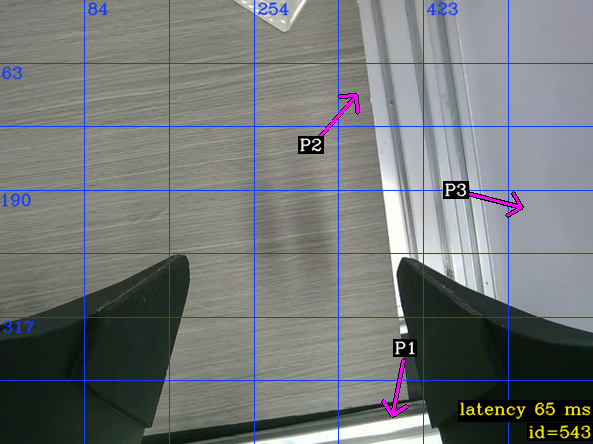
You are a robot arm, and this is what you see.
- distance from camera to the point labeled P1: 309 mm.
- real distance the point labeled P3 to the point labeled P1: 206 mm.
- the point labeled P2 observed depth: 299 mm.
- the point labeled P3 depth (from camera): 296 mm.
